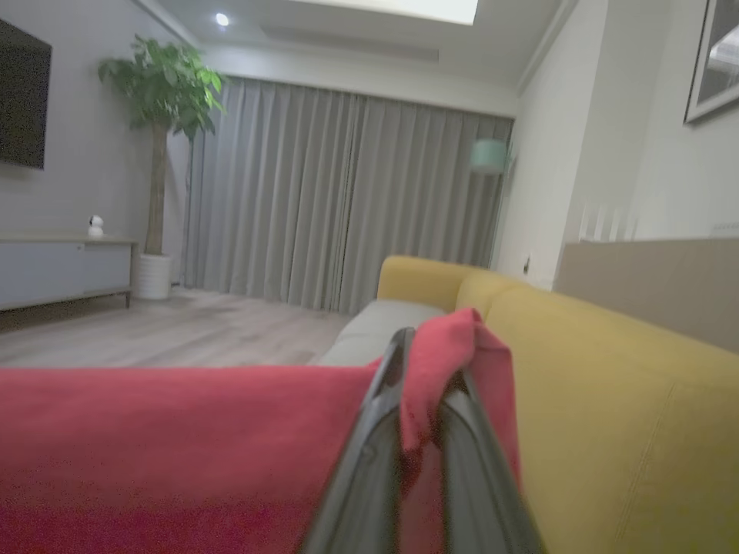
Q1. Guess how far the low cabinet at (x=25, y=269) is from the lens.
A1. 2.12 m

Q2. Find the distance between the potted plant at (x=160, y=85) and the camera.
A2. 2.87 m

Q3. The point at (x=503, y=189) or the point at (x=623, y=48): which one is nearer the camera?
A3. The point at (x=623, y=48)

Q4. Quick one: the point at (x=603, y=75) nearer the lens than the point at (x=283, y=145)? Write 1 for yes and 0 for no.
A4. 1

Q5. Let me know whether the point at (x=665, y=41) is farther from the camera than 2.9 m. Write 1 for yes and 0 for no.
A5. 0

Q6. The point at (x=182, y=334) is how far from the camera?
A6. 2.48 m

